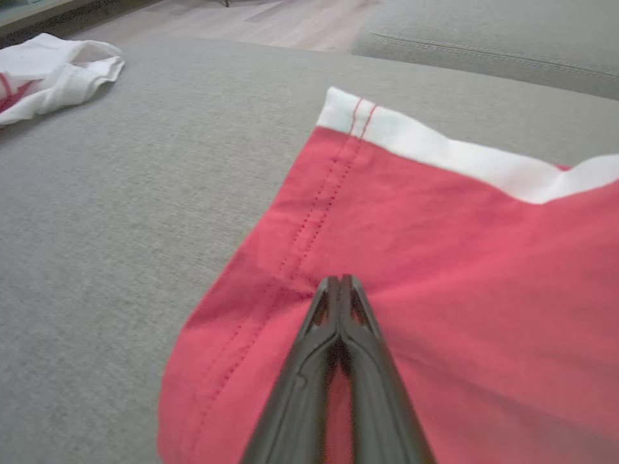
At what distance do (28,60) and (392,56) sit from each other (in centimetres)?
41.0

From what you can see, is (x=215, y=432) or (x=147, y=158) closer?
(x=215, y=432)

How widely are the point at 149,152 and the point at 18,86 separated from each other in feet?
0.525

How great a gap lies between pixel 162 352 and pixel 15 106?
0.249 m

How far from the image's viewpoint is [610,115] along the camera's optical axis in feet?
0.644

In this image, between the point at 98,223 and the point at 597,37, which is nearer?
the point at 98,223

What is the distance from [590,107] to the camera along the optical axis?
20.5 centimetres

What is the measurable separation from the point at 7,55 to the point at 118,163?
24.5 centimetres

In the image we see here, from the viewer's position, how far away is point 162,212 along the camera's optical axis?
171mm

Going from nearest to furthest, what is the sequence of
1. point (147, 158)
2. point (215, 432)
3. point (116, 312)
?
point (215, 432) < point (116, 312) < point (147, 158)

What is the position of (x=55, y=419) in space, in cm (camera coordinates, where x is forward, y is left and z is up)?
(11.5, 8.9, -6.5)

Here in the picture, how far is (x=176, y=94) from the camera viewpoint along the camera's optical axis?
26.3 centimetres

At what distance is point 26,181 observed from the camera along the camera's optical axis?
207 millimetres

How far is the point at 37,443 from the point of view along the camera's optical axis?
11.1cm

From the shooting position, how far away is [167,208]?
0.566 ft

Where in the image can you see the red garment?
[502, 289]

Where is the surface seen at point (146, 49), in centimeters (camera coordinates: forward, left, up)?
(35.1, 17.3, 19.5)

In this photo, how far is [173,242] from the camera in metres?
0.157
